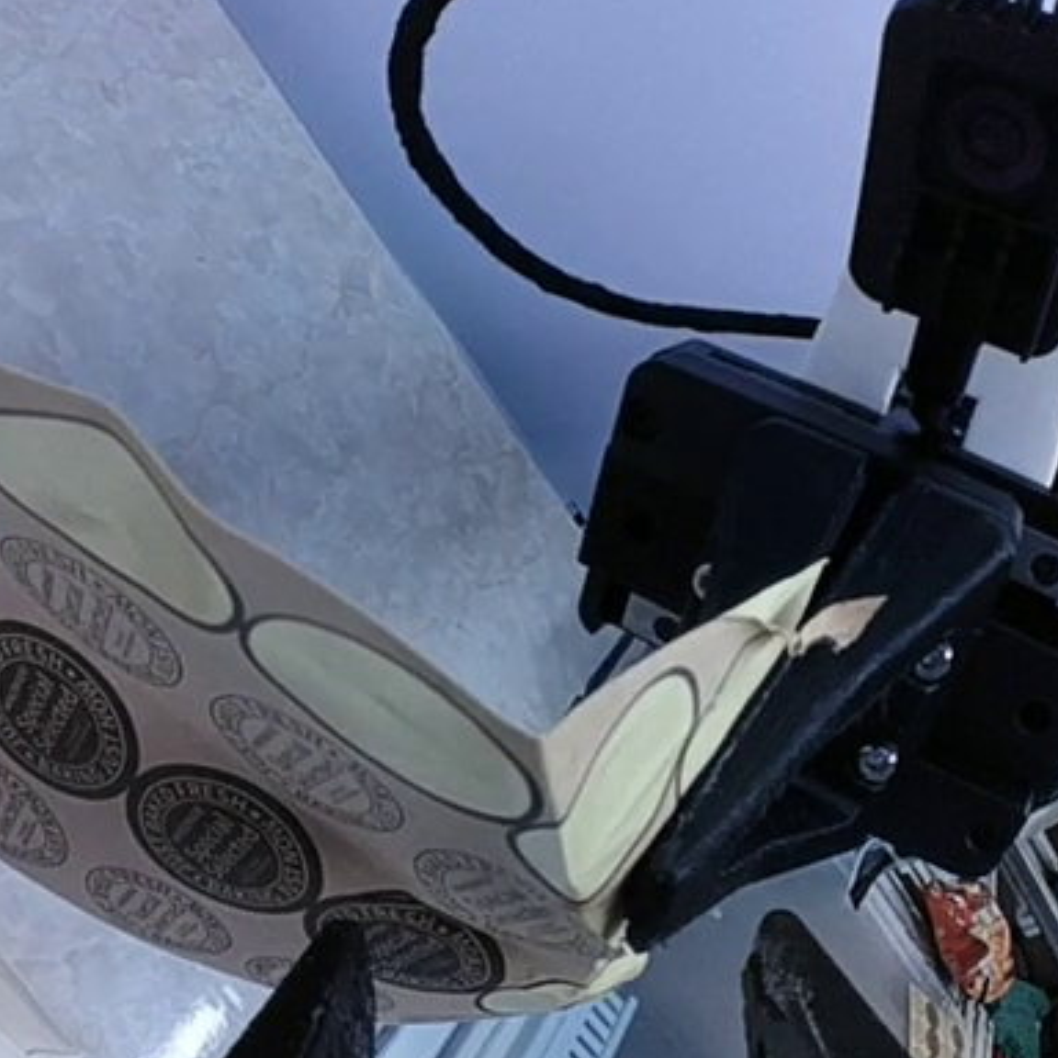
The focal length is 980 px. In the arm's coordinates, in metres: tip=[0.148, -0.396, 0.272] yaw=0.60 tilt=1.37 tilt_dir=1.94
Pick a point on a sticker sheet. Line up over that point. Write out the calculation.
Sticker sheet: pixel (216, 753)
Spot straight below the gripper: (560, 957)
Error right in the image ≈ -0.034 m
Error up in the image ≈ 0.018 m
Image right, in the arm's axes = (cos(yaw), sin(yaw)) = (cos(0.60), sin(0.60)) = (0.825, 0.565)
Image up, in the arm's axes = (-sin(yaw), cos(yaw)) = (-0.565, 0.825)
Move = error right × image right + error up × image up = -0.034 × (0.825, 0.565) + 0.018 × (-0.565, 0.825) = (-0.038, -0.004) m
Goal = tip + move = (0.148, -0.396) + (-0.038, -0.004) = (0.110, -0.400) m
Distance to move = √((-0.038)² + (-0.004)²) = 0.038 m
Lined up before moving (within 0.02 m)? 0.038 ≥ 0.02, so no
